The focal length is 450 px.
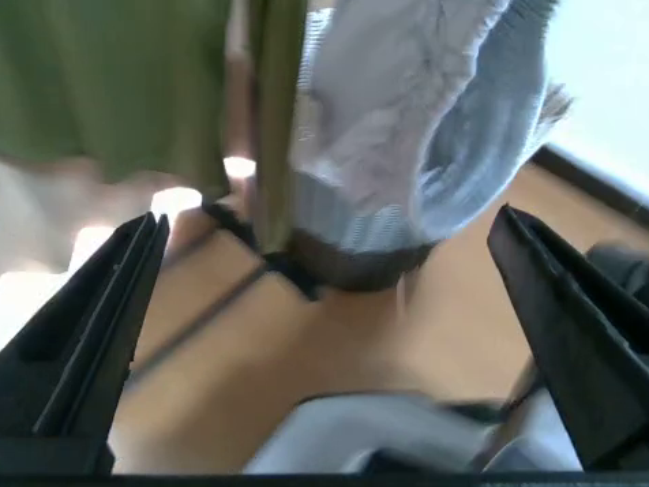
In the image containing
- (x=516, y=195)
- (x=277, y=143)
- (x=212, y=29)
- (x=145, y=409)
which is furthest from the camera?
(x=516, y=195)

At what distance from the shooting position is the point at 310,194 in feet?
2.652

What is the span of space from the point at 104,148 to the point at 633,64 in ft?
4.049

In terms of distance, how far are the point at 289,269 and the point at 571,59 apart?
3.006 ft

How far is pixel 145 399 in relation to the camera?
31.64 inches

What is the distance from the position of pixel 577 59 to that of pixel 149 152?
114.2 cm

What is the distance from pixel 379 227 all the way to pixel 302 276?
9.84 inches

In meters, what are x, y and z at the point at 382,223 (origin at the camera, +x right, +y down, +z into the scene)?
(0.100, -0.037, 0.810)

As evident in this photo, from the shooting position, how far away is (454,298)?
103.9cm

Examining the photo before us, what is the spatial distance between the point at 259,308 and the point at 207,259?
0.559ft

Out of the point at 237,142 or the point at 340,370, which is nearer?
the point at 237,142

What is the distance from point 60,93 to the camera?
19.46 inches

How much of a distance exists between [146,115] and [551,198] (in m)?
1.153

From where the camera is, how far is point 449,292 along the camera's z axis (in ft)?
3.432

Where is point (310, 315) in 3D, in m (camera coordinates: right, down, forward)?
(-0.033, 0.152, 0.953)

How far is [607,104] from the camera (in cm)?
122.6

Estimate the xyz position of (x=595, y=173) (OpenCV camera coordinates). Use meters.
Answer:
(0.755, -0.195, 1.309)

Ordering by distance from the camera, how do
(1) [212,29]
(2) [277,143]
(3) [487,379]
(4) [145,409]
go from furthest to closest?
(3) [487,379] → (4) [145,409] → (2) [277,143] → (1) [212,29]

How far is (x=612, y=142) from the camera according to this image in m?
1.271

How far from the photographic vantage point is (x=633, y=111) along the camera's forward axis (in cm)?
120.6

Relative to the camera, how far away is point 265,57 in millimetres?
446

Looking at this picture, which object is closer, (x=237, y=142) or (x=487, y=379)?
(x=237, y=142)
